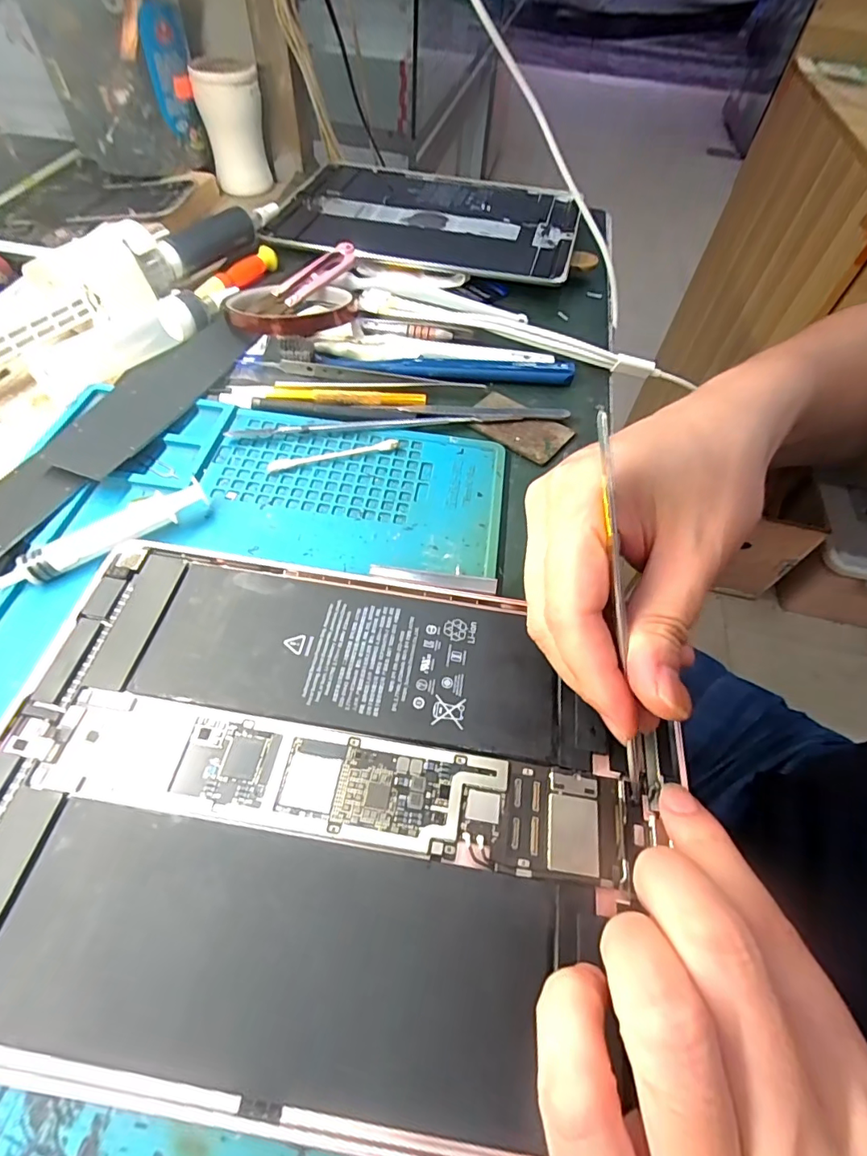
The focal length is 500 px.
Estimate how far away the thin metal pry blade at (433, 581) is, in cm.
22.4
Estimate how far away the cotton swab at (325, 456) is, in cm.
27.4
